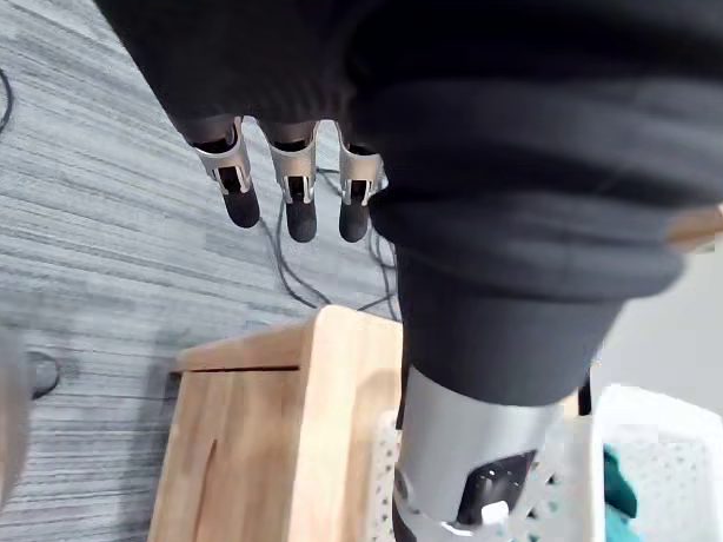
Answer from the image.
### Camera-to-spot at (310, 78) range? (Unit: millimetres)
Somewhere near 69 mm.

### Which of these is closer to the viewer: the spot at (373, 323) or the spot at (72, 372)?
The spot at (373, 323) is closest.

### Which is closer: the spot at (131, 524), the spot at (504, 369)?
the spot at (504, 369)

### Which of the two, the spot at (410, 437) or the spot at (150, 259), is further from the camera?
The spot at (150, 259), it's more distant.

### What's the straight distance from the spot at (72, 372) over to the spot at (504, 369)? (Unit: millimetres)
My estimate is 595 mm.

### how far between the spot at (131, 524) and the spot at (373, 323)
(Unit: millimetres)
It comes to 517 mm.

